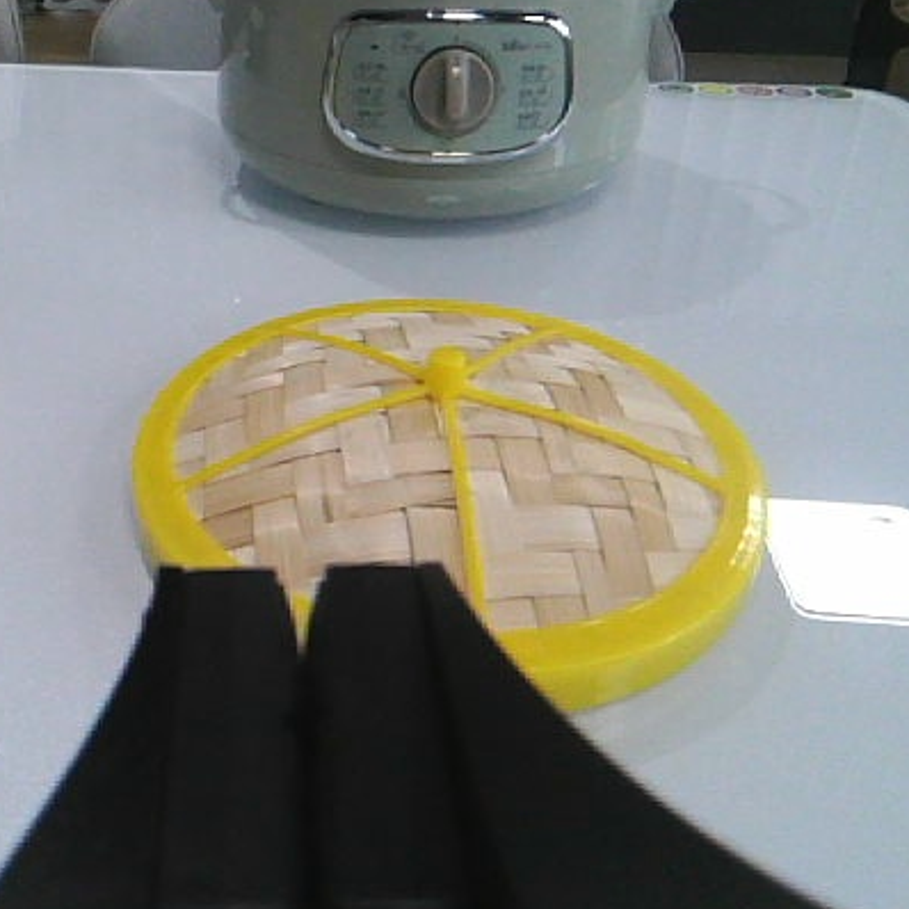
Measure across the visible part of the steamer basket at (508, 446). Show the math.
Actual size ≈ 21.2 cm
Opposite edges: (170, 388), (755, 575)
Size in pixels = sqrt((755 - 170)^2 + (575 - 388)^2) = 614 px
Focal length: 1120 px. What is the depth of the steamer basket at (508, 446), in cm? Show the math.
Distance from the camera = focal length * actual size / size in pixels = 1120 * 21.2 / 614 = 38.7 cm
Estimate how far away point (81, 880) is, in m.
0.069
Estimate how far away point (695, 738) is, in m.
0.313
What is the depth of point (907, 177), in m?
0.686
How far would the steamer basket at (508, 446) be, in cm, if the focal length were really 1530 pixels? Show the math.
Distance from the camera = focal length * actual size / size in pixels = 1530 * 21.2 / 614 = 52.8 cm
